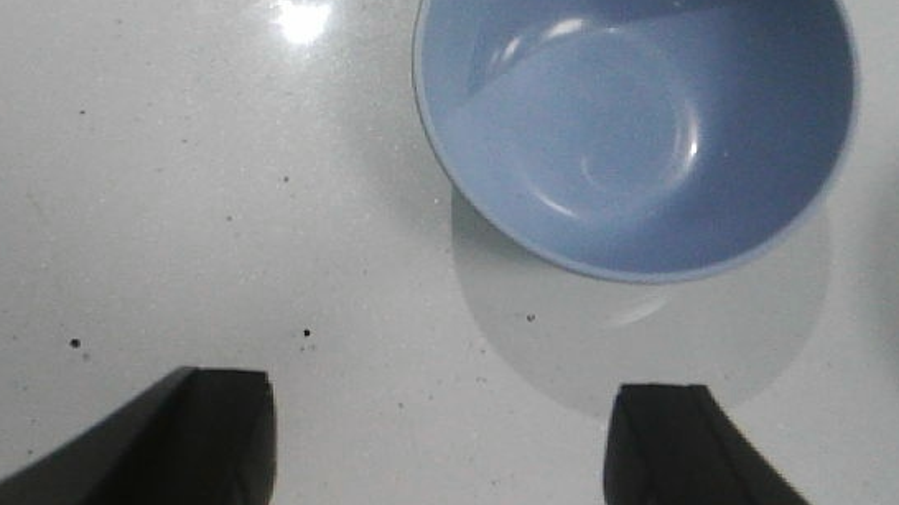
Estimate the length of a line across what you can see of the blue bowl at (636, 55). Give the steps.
Real size ≈ 13.2 cm
Opposite edges: (415, 86), (853, 86)
Size in the image = 853 − 415 = 438 px
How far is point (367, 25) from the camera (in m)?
0.308
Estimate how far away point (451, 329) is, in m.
0.281
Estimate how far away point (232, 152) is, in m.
0.295
